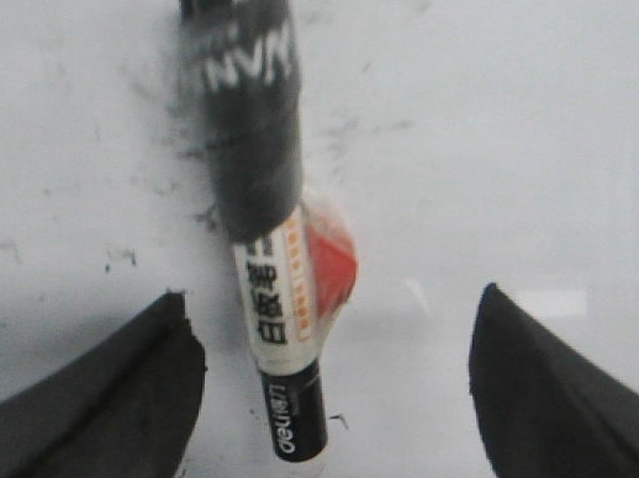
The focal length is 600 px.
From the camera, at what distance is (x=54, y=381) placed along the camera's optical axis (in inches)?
3.36

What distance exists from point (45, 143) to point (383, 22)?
80 mm

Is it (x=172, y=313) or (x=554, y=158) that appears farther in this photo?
(x=554, y=158)

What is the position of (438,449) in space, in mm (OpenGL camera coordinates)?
(38, -66, -196)

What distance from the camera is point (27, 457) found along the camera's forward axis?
2.66 inches

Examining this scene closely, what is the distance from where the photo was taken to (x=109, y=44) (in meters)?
0.127

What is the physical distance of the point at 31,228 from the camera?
0.495 ft

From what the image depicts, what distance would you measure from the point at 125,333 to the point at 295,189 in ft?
0.141

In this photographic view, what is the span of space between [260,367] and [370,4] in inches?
3.35

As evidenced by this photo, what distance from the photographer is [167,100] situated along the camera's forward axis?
13.4 cm

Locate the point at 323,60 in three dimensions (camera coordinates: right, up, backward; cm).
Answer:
(0.1, 3.9, -12.9)

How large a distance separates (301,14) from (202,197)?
0.050m

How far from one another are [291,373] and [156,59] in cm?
7.7

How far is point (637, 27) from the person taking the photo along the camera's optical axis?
0.408 feet

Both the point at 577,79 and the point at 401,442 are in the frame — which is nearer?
the point at 577,79

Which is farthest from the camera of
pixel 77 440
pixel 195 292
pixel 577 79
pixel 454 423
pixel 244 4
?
pixel 454 423

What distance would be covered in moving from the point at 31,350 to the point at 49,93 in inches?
2.99

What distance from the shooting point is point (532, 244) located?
0.155m

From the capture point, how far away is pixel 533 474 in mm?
92

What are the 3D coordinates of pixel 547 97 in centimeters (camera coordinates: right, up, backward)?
(5.1, 3.2, -13.3)

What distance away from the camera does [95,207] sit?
14.8 centimetres

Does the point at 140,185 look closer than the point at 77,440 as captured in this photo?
No

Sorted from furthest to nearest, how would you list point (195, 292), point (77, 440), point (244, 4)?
1. point (195, 292)
2. point (244, 4)
3. point (77, 440)
